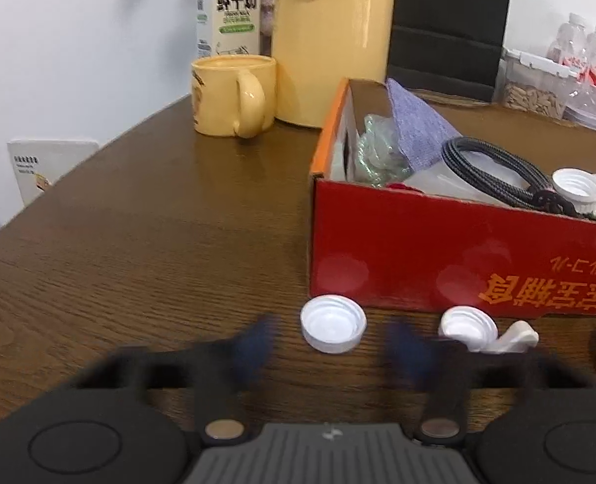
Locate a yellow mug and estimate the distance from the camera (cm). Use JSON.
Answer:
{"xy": [230, 99], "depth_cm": 35.2}

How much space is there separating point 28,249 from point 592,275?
14.23 inches

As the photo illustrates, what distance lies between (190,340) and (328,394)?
0.232ft

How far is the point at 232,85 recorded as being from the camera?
0.342m

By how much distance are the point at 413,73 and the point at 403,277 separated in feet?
1.365

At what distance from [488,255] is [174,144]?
325 mm

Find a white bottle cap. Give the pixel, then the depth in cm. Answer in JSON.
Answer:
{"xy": [334, 329], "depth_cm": 16.6}

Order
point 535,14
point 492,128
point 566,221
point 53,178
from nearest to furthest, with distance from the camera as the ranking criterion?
1. point 566,221
2. point 492,128
3. point 535,14
4. point 53,178

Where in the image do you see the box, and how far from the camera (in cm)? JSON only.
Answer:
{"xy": [484, 267], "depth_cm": 15.7}

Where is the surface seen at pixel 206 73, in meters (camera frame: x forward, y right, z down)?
(0.343, -0.097, -0.171)

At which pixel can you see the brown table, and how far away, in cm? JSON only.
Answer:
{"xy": [139, 247], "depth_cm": 22.6}

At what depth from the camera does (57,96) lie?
29.04 inches

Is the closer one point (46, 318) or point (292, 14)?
point (46, 318)

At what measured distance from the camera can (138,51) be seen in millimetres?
645

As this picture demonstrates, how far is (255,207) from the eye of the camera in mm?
268

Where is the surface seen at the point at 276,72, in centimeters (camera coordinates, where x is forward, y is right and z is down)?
(38.4, -2.8, -19.0)

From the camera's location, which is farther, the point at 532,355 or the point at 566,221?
the point at 566,221

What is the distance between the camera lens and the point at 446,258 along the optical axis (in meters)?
0.157

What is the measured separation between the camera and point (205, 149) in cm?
35.5

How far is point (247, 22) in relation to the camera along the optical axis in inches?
17.25

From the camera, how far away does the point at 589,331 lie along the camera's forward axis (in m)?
0.165
